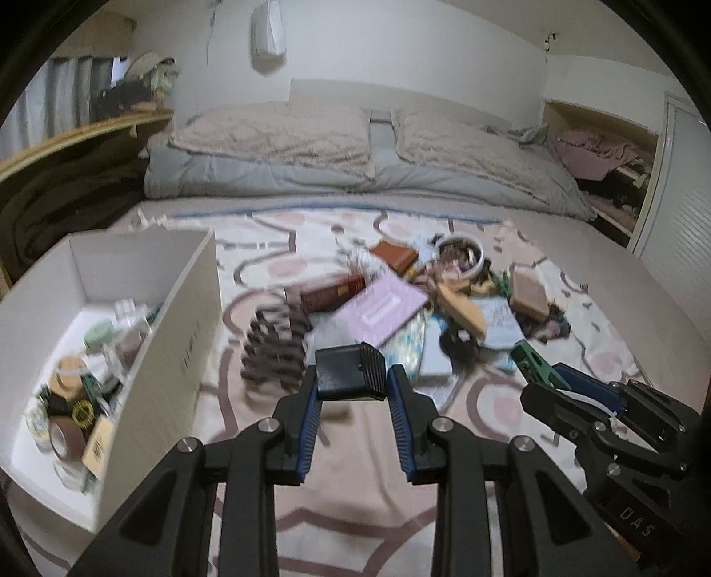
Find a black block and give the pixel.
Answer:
(351, 371)

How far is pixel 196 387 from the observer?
223 millimetres

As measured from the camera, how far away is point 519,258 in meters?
0.51

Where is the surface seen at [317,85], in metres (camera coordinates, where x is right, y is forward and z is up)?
(-0.154, 0.890, 0.947)

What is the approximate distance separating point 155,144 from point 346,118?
2.267 ft

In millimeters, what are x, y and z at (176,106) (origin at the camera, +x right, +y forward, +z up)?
(-802, 797, 903)

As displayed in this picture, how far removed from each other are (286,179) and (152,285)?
1.871 feet

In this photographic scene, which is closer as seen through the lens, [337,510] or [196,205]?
[337,510]

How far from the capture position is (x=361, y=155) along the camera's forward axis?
0.79 meters

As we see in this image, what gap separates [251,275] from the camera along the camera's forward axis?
1.292 ft

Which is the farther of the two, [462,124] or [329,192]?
[462,124]

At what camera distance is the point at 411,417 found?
82 millimetres

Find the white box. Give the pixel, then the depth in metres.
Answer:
(126, 310), 0.236 metres

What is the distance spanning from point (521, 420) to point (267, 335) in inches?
10.77

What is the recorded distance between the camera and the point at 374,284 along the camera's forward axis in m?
0.32

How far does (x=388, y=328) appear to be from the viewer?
0.28 meters

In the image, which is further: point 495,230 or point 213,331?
point 495,230

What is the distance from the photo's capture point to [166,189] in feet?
2.11

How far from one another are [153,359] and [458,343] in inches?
10.49
